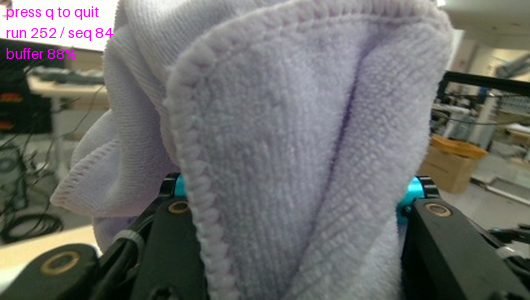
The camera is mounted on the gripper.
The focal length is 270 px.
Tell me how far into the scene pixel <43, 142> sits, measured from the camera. about 1.63 m
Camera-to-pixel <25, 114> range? about 1.50 m
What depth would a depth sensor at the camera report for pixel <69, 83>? about 1.44 m
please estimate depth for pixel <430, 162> about 2.64 m
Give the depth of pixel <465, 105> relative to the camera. about 3.54 m
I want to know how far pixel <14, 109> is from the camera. about 1.47 m
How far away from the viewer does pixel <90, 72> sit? about 1.54 m
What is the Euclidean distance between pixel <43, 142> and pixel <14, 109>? about 0.23 m
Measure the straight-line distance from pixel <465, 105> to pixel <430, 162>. about 1.52 m
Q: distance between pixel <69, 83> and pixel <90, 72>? about 0.15 m
